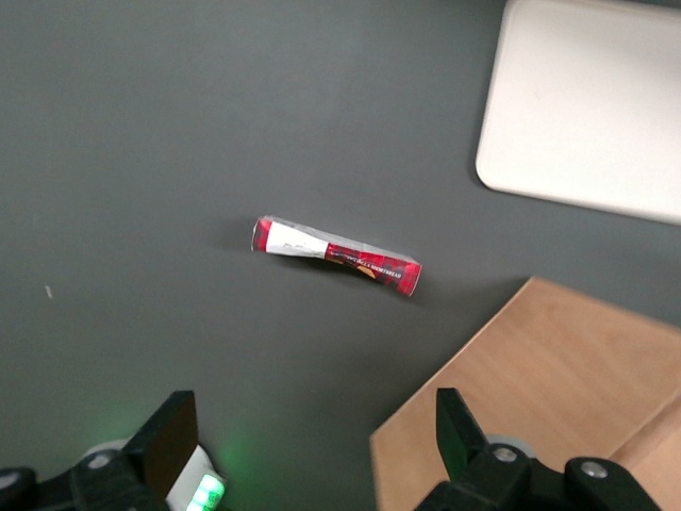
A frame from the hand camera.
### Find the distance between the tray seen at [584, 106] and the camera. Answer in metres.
0.571 m.

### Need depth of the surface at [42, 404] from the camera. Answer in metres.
0.656 m.

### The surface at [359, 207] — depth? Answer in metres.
0.600 m.

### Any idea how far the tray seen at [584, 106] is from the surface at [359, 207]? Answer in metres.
0.343 m.

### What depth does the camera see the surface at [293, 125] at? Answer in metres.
0.583 m.

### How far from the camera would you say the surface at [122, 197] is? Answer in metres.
0.601 m.

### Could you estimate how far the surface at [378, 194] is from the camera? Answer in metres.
0.597 m.

